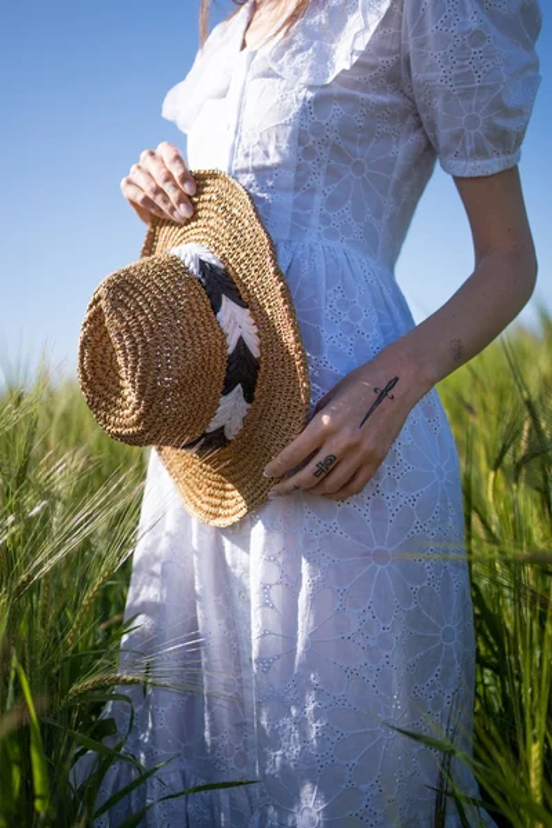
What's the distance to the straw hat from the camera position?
About 4.0 feet.
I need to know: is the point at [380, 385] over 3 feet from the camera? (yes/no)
Yes.
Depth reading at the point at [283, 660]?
About 4.1 feet.
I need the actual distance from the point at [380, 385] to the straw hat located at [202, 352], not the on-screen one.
About 0.5 feet.
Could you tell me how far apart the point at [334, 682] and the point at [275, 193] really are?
About 1.6 feet.
